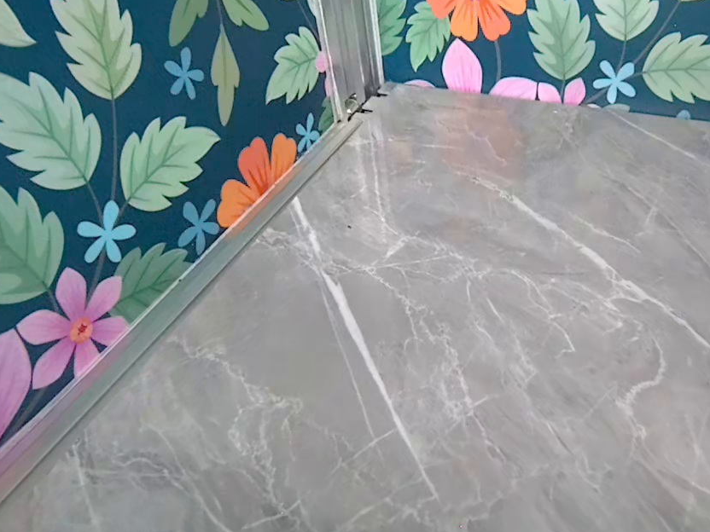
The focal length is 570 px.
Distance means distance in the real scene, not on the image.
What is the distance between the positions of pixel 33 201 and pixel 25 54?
65mm

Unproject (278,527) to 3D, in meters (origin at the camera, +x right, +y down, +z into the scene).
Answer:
(-0.024, 0.084, 0.211)

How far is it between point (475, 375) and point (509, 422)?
26 mm

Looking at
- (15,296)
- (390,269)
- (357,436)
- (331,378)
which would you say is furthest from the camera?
(15,296)

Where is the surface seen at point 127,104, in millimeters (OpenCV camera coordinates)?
(-122, -86, 353)

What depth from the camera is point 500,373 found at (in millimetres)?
239

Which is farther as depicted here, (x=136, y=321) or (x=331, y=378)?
(x=136, y=321)

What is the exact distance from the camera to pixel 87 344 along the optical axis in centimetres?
36.0

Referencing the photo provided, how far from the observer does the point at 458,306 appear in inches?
10.72

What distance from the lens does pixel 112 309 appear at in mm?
370

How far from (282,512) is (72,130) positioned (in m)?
0.220

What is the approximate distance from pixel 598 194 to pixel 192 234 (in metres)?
0.266

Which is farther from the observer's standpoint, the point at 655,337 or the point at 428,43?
the point at 428,43

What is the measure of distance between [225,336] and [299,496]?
90 millimetres

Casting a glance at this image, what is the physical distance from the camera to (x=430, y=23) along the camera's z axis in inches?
18.45

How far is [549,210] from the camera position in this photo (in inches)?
12.45

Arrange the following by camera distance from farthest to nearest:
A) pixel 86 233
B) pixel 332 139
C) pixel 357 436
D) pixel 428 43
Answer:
pixel 428 43, pixel 332 139, pixel 86 233, pixel 357 436

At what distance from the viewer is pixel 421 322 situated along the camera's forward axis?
26.8 cm

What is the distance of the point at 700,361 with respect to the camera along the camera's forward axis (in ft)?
0.729

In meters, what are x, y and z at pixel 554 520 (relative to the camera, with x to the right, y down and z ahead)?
(0.069, 0.082, 0.190)

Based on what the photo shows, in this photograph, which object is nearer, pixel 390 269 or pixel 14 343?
pixel 390 269

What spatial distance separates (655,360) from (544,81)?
0.926 feet

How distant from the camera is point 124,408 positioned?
0.263 m
